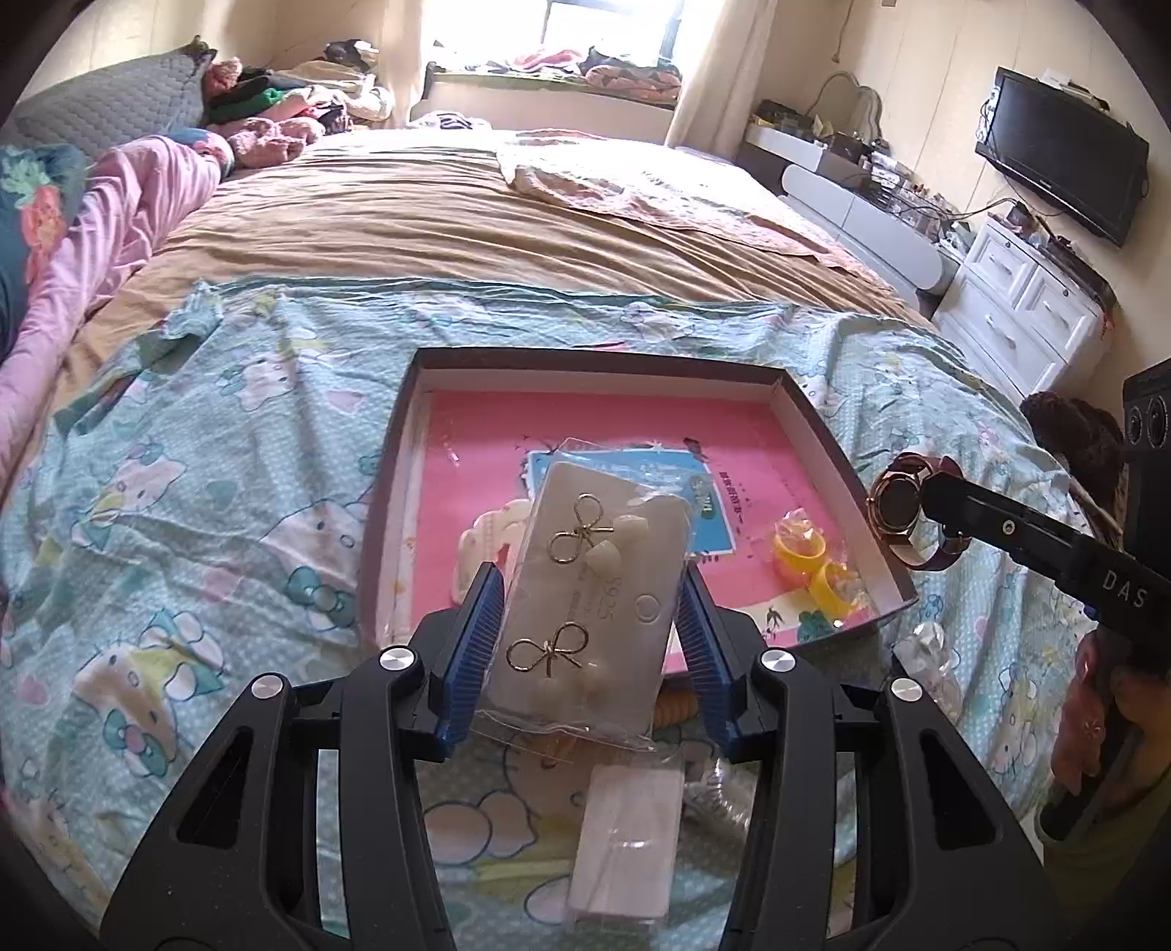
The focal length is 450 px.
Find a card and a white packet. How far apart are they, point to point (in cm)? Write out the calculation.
Card: at (597, 589), depth ~ 10.2 cm
White packet: at (626, 835), depth ~ 13.5 cm
Offset across the image ~ 11.9 cm
Depth offset = 13.5 - 10.2 = 3.3 cm
Distance = sqrt(offset across the image**2 + depth offset**2) = sqrt(11.9**2 + 3.3**2) = 12.3 cm
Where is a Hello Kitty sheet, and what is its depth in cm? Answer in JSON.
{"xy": [220, 469], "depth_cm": 23.8}
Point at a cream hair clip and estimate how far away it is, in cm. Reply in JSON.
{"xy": [484, 546], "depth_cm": 21.0}
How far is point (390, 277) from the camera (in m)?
0.43
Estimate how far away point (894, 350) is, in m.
0.53
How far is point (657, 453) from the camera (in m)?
0.31
